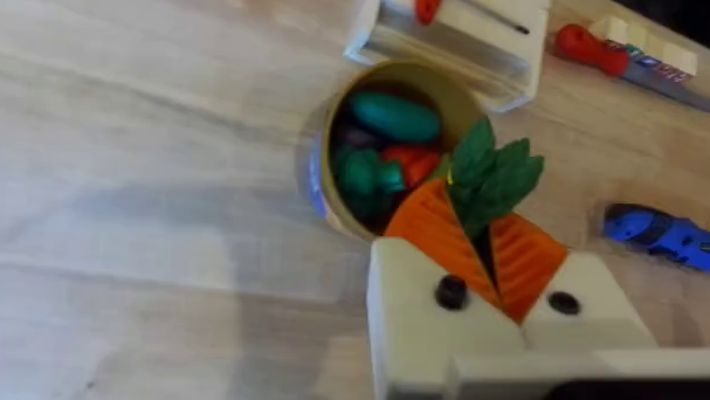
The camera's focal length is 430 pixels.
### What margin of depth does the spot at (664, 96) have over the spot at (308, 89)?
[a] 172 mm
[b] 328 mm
[a] 172 mm

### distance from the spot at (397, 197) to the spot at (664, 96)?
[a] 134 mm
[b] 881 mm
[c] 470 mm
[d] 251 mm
[c] 470 mm

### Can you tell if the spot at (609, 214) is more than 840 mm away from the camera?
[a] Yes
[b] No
[b] No

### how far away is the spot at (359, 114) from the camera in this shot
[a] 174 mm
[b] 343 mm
[b] 343 mm

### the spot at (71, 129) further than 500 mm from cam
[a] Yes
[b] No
[b] No

